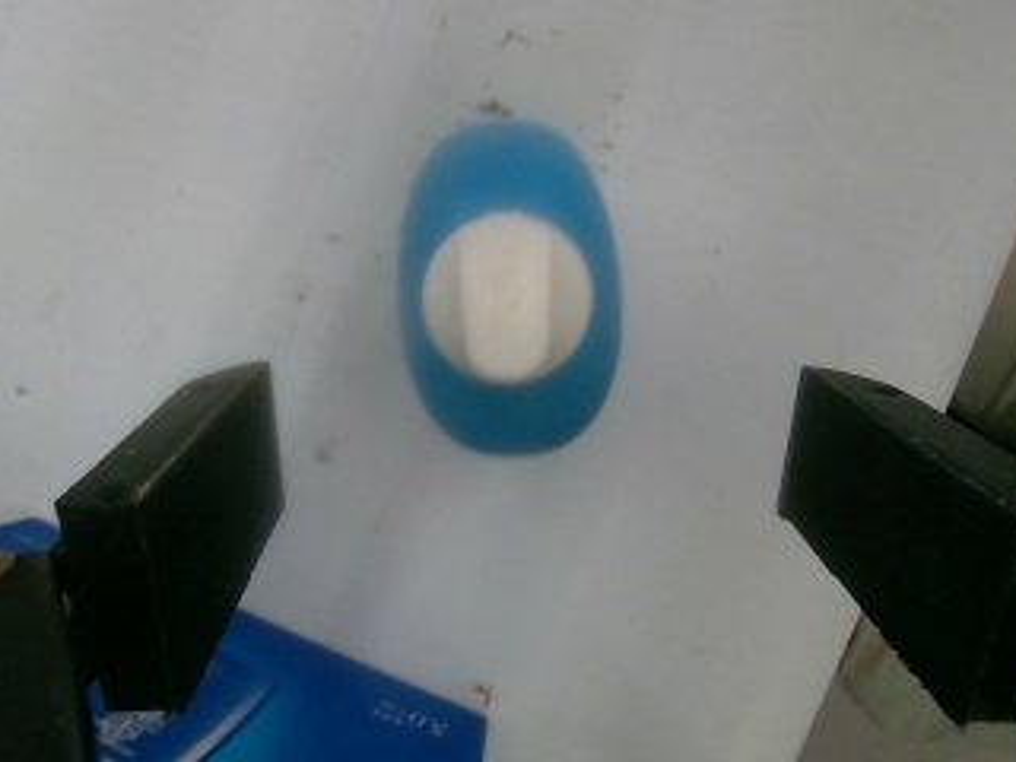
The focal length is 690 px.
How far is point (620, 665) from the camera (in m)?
0.322
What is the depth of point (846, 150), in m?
0.307
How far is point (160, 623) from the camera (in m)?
0.073
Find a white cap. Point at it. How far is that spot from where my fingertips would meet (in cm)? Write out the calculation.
Where the fingertips would meet: at (522, 427), depth ≈ 11.4 cm
White cap: at (506, 293), depth ≈ 12.4 cm
Ahead = object depth − fingertip depth = 12.4 − 11.4 = 1.0 cm
Right of the fingertips ≈ -0.2 cm
Down from the fingertips ≈ -2.3 cm
Total distance = √(ahead² + right² + down²) = √(1.0² + (-0.2)² + (-2.3)²) = 2.5 cm
